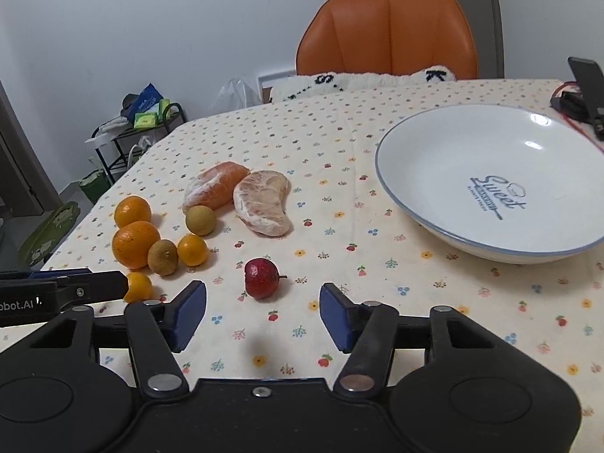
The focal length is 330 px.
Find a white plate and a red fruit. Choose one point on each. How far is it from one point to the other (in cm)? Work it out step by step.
White plate: at (507, 184), depth ~ 21.4 cm
Red fruit: at (263, 277), depth ~ 20.1 cm
Difference across the image ~ 21.0 cm
Depth difference = 21.4 - 20.1 = 1.3 cm
Straight-line distance = sqrt(difference across the image**2 + depth difference**2) = sqrt(21.0**2 + 1.3**2) = 21.0 cm
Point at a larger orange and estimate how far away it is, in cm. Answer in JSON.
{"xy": [131, 243], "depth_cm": 25.2}
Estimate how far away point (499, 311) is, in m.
0.144
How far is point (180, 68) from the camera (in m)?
1.776
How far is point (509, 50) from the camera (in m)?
1.168
